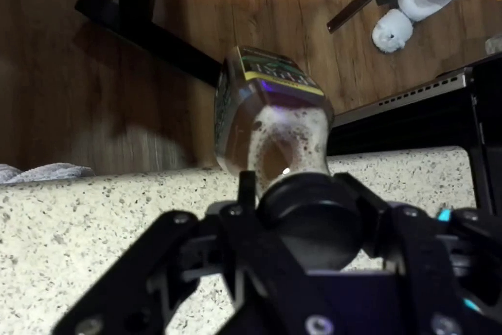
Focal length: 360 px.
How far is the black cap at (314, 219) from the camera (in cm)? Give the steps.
True size ≈ 4.1 cm
Edges: (279, 181), (352, 259)
Apparent size = sqrt((352 - 279)^2 + (259 - 181)^2) = 107 px
Distance = focal length * true size / apparent size = 360 * 4.1 / 107 = 13.8 cm
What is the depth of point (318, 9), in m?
1.328
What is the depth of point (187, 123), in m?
1.127
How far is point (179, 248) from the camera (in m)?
0.105
